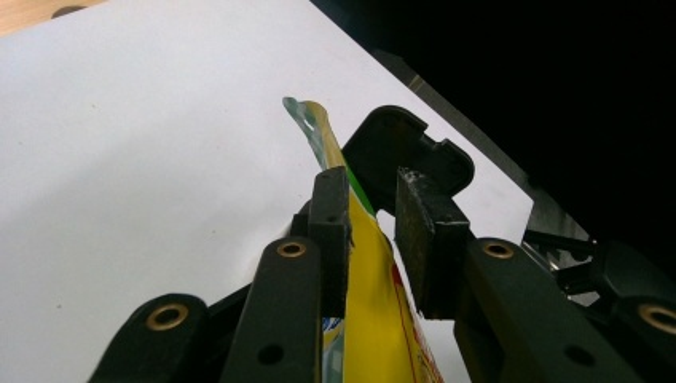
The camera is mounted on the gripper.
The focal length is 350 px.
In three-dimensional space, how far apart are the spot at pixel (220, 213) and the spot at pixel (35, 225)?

12.2 cm

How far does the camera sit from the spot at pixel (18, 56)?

27.7 cm

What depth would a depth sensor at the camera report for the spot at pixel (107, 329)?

22.6 cm

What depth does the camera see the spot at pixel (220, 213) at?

29.0 cm

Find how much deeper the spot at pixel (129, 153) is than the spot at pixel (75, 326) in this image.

6.0 cm

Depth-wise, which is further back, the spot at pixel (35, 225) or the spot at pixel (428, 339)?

the spot at pixel (428, 339)

